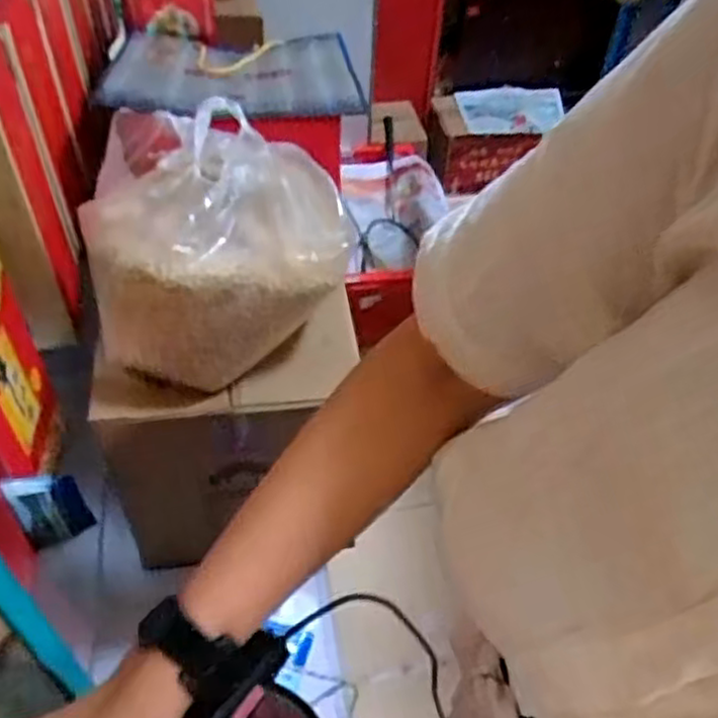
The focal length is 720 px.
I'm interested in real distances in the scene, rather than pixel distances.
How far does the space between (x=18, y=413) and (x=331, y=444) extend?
33.3cm

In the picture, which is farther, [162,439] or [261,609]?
[162,439]

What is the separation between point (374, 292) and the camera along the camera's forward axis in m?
1.960

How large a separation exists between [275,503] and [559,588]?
17.2 centimetres

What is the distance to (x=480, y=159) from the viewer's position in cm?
266.2

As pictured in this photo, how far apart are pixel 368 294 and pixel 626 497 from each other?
1.704 metres

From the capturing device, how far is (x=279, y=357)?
26.85 inches

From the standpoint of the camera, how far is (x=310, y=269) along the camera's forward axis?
2.117 ft

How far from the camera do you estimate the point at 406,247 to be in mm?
2118

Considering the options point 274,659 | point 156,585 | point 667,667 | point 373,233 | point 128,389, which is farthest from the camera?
point 373,233

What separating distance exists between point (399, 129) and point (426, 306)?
2351mm

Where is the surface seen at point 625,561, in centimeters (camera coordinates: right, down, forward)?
(9.7, 7.4, 26.3)

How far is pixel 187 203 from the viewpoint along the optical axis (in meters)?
0.663

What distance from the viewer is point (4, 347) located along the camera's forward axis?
587mm

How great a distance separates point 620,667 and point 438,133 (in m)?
2.690

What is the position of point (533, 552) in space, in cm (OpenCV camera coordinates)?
(7.3, 8.2, 30.4)

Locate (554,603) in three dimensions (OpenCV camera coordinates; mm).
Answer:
(77, 96, 283)

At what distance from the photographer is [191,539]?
30.90 inches

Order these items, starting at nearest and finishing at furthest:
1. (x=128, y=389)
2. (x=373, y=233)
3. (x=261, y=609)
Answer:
(x=261, y=609), (x=128, y=389), (x=373, y=233)

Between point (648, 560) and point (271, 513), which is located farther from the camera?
point (271, 513)

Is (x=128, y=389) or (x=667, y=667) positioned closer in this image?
(x=667, y=667)

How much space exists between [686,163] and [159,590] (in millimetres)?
722

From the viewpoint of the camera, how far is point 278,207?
680 millimetres
